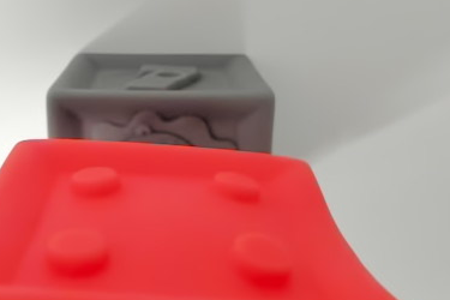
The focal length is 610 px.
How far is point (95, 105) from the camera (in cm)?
14.4
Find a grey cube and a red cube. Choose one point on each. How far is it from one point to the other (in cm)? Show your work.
Grey cube: at (207, 100), depth ≈ 14.5 cm
Red cube: at (124, 282), depth ≈ 6.9 cm
Offset across the image ≈ 3.0 cm
Depth offset = 14.5 - 6.9 = 7.6 cm
Distance = sqrt(offset across the image^2 + depth offset^2) = sqrt(3.0^2 + 7.6^2) = 8.2 cm
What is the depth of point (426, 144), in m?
0.20
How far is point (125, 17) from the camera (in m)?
0.19
